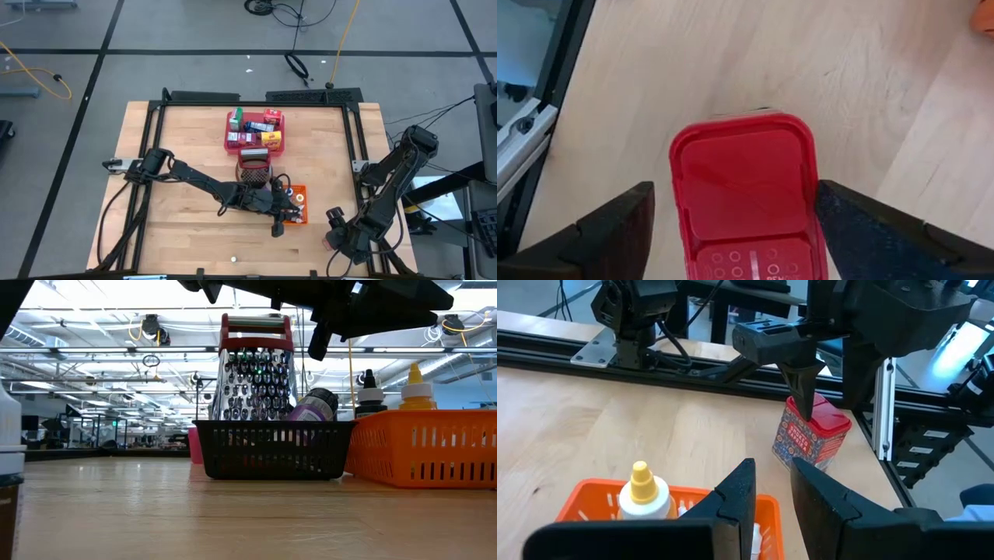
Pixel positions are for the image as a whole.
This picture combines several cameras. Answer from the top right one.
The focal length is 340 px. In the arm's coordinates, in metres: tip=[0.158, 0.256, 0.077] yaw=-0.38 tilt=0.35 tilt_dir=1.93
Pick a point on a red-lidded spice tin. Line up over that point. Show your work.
Red-lidded spice tin: pixel (748, 207)
Where the gripper would land: (734, 193)
Gap right in the picture: about 0.004 m
Gap up in the picture: about -0.003 m
Picture right, in the arm's axes = (cos(yaw), sin(yaw)) = (cos(-0.38), sin(-0.38)) = (0.929, -0.371)
Picture up, in the arm's axes = (-sin(yaw), cos(yaw)) = (0.371, 0.929)
Move = gap right * picture right + gap up * picture up = 0.004 * (0.929, -0.371) + (-0.003) * (0.371, 0.929) = (0.003, -0.004) m
New position = tip + move = (0.158, 0.256) + (0.003, -0.004) = (0.161, 0.252) m
Length of the move = sqrt(0.003^2 + (-0.004)^2) = 0.005 m
Lined up already (within 0.02 m)? 0.005 < 0.02, so yes
